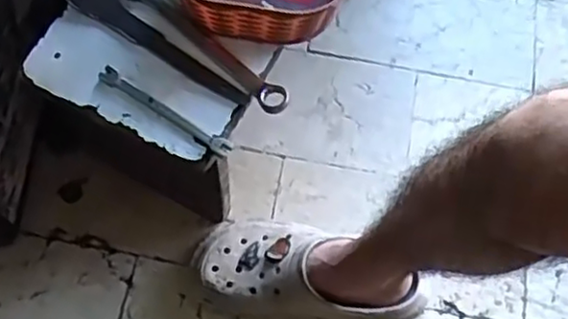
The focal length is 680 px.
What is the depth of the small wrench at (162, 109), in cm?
58.5
